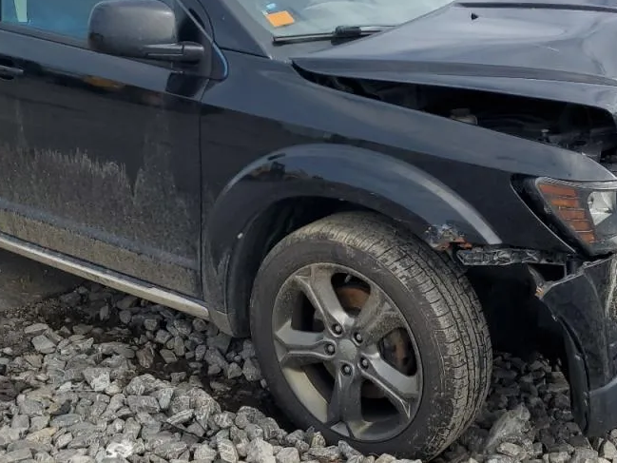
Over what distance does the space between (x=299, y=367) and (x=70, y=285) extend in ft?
6.25

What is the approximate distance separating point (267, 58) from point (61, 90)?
37.5 inches

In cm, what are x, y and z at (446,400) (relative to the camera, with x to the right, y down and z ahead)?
(42, 51, 305)

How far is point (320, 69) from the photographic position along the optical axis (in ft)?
10.3

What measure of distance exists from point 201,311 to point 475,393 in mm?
1078

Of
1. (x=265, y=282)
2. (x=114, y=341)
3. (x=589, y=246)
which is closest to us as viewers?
(x=589, y=246)

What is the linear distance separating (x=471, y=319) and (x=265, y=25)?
1.24m

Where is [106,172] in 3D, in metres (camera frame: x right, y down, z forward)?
(-0.78, -0.23, 3.77)

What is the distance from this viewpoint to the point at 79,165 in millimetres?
3852

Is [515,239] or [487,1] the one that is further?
[487,1]

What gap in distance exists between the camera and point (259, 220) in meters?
3.34

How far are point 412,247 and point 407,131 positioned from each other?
0.36 meters

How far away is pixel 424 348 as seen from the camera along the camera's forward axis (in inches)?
119

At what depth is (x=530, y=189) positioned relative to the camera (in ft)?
9.23

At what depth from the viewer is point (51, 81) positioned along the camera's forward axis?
3803 mm

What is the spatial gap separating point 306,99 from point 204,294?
2.82 feet

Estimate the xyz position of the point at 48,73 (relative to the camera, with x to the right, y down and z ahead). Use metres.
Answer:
(-1.02, -0.62, 3.81)

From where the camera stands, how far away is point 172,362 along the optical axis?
414 centimetres

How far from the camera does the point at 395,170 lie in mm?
2977

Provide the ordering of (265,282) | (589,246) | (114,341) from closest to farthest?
(589,246) < (265,282) < (114,341)

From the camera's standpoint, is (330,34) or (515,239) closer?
(515,239)

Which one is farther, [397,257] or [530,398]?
[530,398]

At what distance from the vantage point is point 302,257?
3194 millimetres
